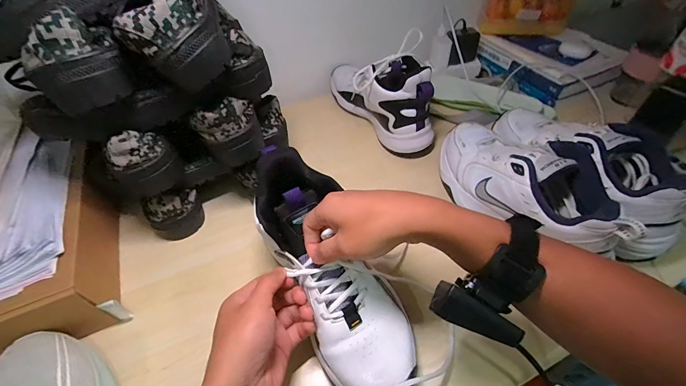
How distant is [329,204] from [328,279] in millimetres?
85

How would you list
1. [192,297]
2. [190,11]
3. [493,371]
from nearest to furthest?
[190,11] < [493,371] < [192,297]

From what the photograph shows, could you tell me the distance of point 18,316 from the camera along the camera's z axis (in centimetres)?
33.5

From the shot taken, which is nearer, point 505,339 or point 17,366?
point 505,339

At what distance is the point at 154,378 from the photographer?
350 mm

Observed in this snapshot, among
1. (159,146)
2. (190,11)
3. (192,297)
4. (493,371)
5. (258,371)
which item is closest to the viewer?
(258,371)

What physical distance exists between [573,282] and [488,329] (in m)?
0.075

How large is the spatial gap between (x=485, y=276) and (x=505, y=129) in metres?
0.349

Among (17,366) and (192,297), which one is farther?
(192,297)

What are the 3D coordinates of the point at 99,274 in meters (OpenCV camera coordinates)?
(-0.294, 0.098, 0.388)

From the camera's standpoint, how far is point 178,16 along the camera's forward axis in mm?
287

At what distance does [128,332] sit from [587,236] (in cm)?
52.2

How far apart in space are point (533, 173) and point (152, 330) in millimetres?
482

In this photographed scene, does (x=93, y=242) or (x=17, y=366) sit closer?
(x=17, y=366)

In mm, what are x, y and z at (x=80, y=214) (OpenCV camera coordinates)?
(-320, 26, 393)

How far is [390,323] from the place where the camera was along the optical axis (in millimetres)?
324

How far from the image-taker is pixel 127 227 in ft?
1.556

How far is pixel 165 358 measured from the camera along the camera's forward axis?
0.366 metres

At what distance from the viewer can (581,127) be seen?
0.434 metres

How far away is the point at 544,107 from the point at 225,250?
0.616 m

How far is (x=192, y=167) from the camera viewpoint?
43.1cm

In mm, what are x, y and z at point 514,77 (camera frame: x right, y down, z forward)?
(353, -239, 664)

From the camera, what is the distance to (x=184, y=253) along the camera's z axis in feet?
1.507
